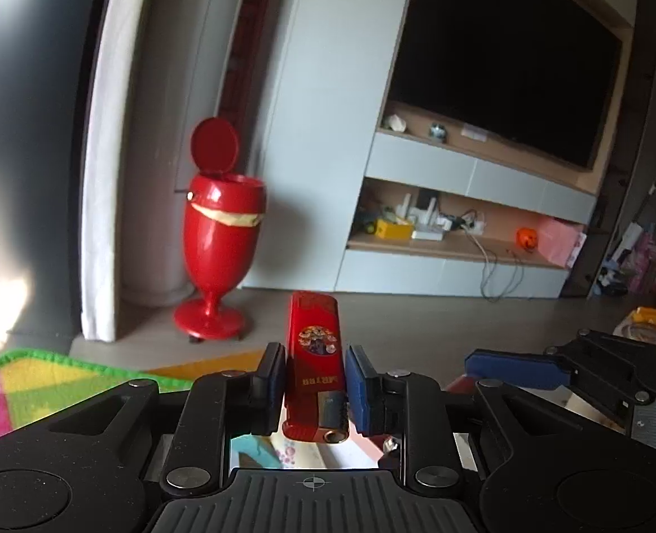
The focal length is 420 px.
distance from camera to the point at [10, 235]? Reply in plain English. About 96 cm.
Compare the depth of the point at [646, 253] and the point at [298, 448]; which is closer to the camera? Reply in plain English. That's the point at [298, 448].
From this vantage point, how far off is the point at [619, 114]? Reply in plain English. 226 cm, roughly.
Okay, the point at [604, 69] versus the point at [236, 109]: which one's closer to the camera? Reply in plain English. Pretty sure it's the point at [236, 109].
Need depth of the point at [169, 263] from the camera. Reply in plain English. Close to 144 cm.
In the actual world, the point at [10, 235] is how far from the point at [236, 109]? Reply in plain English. They're about 100 cm apart.
